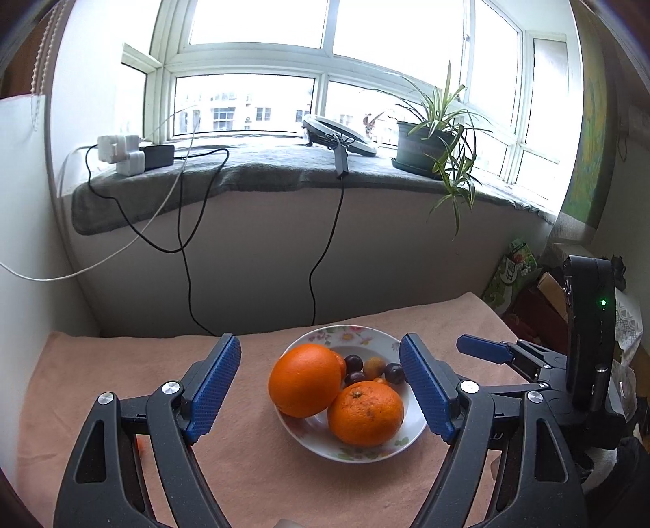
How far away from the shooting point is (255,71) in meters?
0.79

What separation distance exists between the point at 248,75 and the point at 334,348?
1122 millimetres

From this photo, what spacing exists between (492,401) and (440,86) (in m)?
1.61

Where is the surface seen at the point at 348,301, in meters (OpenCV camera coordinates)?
(0.064, 0.072, 0.557)

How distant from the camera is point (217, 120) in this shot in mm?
902

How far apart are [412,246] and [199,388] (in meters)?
0.53

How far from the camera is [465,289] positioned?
719 millimetres

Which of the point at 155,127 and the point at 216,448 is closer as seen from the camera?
the point at 216,448

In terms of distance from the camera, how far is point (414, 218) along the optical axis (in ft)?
1.61

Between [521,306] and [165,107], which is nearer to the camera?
[521,306]

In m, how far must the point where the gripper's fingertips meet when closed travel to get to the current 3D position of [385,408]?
0.12

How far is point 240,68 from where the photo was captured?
29.76 inches

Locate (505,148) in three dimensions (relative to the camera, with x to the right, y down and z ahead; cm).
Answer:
(146.3, -96.3, 138.8)

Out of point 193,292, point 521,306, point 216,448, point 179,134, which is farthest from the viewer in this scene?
point 179,134

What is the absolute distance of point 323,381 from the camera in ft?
0.67

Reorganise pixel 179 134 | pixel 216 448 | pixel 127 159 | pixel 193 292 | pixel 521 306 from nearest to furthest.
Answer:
pixel 216 448 < pixel 127 159 < pixel 193 292 < pixel 521 306 < pixel 179 134

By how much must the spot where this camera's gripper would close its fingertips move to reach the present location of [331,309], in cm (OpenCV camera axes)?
(2.6, 5.3, 42.1)

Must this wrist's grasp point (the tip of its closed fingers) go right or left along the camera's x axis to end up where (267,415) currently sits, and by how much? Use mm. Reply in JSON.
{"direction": "left", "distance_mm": 57}

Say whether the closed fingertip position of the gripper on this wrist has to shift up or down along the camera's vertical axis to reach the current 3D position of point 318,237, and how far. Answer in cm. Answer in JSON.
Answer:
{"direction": "up", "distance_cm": 9.3}

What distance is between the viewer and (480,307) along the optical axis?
42.8 cm

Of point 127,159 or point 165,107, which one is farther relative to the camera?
point 165,107

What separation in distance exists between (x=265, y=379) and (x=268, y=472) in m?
0.12

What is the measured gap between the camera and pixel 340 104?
100.1cm

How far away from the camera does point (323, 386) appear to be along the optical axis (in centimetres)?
20.2

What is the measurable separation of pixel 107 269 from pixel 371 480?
1.700ft

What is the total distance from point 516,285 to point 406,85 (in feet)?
3.48

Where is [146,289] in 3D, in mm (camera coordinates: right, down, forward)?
(-323, 36, 384)
